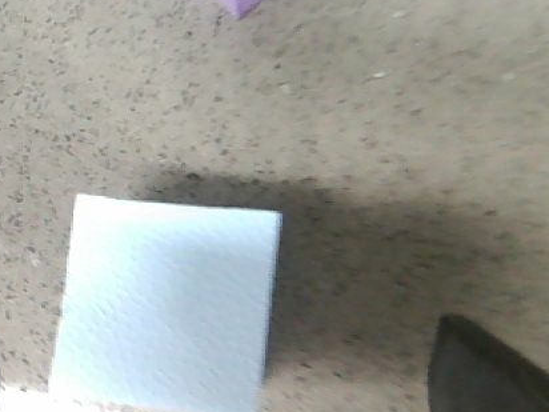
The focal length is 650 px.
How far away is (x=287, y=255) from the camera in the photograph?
0.247 metres

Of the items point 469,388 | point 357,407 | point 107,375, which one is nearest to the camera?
point 469,388

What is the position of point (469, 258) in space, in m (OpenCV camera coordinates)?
(0.070, 0.019, 0.248)

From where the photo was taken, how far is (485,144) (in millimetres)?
252

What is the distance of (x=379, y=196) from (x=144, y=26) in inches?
4.44

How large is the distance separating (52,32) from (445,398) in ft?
0.683

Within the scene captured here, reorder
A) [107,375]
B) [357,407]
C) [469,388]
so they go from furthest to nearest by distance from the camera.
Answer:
[357,407]
[107,375]
[469,388]

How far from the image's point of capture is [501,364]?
0.100 meters

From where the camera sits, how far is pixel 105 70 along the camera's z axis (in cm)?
25.3

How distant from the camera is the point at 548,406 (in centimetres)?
8.9

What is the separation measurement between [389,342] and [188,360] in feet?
0.292

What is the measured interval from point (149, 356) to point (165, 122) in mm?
101

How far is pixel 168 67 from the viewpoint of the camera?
254 mm

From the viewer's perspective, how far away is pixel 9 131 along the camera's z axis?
25.0cm

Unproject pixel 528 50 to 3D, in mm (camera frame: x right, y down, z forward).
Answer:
(95, -59, 257)

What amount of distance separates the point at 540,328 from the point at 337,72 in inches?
4.63

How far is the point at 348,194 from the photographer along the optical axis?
0.250 m

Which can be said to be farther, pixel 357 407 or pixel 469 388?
pixel 357 407

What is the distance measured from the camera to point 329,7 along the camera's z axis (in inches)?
10.12

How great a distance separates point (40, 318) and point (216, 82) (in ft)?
0.369

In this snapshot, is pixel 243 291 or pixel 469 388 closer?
pixel 469 388

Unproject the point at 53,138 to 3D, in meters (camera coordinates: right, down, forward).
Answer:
(-0.086, -0.027, 0.250)
